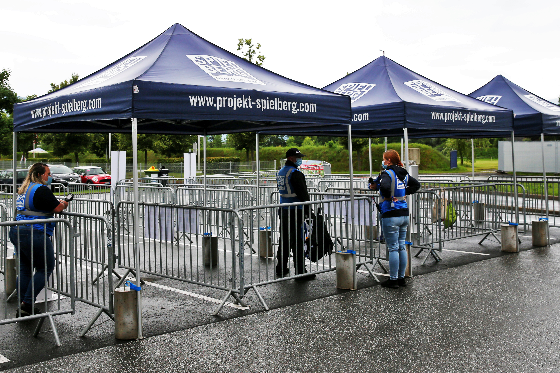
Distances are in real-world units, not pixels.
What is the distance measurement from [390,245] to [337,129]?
96.0 inches

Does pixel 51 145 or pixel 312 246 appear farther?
pixel 51 145

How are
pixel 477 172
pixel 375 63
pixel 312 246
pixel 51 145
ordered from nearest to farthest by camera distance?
1. pixel 312 246
2. pixel 375 63
3. pixel 477 172
4. pixel 51 145

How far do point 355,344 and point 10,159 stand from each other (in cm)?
6885

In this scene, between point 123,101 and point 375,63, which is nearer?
point 123,101

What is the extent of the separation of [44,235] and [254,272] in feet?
11.6

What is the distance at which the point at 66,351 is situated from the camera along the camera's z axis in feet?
16.3

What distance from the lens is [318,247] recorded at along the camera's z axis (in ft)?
24.6

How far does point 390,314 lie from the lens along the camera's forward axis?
20.1ft

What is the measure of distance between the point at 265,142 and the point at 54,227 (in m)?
63.7

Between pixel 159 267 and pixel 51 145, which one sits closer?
pixel 159 267

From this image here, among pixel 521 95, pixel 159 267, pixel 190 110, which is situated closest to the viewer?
pixel 190 110

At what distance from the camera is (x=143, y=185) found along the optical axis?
14303mm

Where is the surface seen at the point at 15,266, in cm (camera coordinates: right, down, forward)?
(-317, 96, 617)

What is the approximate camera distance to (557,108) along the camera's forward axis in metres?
13.0

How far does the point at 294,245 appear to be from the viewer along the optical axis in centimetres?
750

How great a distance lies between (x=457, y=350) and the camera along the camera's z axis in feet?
16.1

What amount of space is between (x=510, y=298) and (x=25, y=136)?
5526 cm

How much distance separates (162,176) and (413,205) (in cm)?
1368

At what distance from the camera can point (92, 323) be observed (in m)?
5.45

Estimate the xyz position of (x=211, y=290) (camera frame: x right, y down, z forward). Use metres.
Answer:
(-0.99, 1.49, 7.40)

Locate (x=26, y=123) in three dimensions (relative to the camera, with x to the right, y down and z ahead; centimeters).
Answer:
(-358, -89, 727)

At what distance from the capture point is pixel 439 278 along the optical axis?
7.87m
